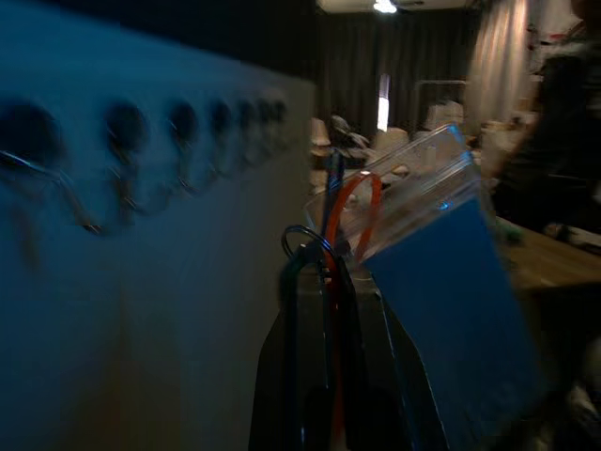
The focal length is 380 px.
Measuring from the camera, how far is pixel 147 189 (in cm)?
18.6

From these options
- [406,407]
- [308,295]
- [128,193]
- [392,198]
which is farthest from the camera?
[128,193]

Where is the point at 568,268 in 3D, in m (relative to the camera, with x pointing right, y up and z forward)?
(0.610, -0.090, 0.848)

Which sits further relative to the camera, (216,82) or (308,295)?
(216,82)

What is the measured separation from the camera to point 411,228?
131mm

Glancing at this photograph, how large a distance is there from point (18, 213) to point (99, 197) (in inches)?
1.37

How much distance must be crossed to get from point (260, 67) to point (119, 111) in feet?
0.611

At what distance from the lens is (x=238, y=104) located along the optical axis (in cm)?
28.3

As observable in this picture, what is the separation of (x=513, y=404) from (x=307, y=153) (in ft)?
1.322

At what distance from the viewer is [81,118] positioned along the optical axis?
14.5 cm

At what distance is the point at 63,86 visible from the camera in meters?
0.138

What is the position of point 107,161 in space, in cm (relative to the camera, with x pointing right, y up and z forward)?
(-8.2, 2.9, 16.0)

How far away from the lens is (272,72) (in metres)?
0.355

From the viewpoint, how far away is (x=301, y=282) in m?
0.091

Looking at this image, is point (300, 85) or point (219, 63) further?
point (300, 85)

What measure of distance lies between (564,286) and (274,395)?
0.922 metres

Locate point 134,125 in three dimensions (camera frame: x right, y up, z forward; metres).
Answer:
(-0.077, 0.048, 0.174)

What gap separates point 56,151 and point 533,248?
103.8cm

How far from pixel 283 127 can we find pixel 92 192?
0.262m

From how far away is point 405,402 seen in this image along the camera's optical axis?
0.067 meters

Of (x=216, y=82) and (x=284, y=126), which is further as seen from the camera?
(x=284, y=126)

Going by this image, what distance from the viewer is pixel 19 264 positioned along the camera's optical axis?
4.91 inches

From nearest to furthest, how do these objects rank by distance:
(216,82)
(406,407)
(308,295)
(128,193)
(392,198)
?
(406,407) < (308,295) < (392,198) < (128,193) < (216,82)
